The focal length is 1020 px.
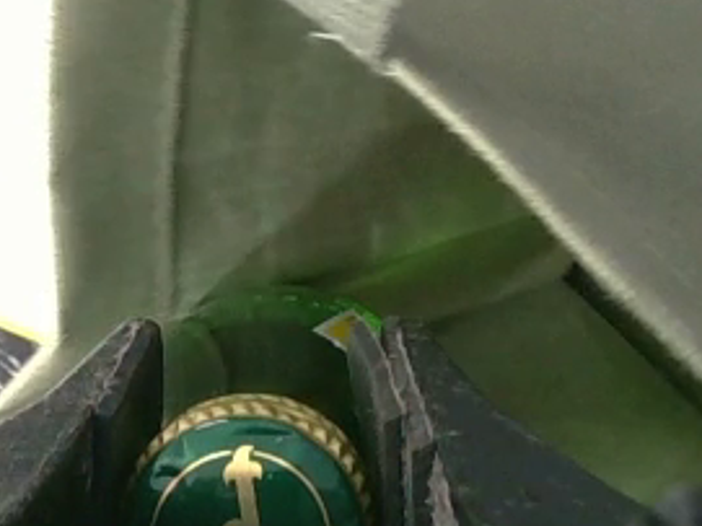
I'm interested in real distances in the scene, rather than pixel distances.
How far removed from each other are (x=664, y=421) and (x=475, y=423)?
33.1 cm

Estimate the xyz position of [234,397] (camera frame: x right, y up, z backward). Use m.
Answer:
(-0.013, -0.015, -0.114)

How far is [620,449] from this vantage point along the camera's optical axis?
0.39 m

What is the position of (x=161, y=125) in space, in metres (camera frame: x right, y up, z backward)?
(-0.037, 0.027, -0.195)

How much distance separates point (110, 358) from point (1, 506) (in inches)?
1.80

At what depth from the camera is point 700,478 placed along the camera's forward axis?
398 millimetres

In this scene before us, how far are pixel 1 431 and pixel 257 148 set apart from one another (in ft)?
0.40

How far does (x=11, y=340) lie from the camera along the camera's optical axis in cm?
86.2

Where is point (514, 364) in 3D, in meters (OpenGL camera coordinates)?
(0.061, -0.037, -0.384)

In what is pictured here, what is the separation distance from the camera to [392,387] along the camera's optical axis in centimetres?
12.2

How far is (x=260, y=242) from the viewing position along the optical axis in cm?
22.4

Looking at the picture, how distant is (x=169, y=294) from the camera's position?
0.689 ft

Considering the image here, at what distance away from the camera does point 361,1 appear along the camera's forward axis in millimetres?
122

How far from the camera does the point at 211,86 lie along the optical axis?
0.20 meters

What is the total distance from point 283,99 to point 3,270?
1.635ft

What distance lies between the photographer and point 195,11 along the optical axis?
0.625 ft
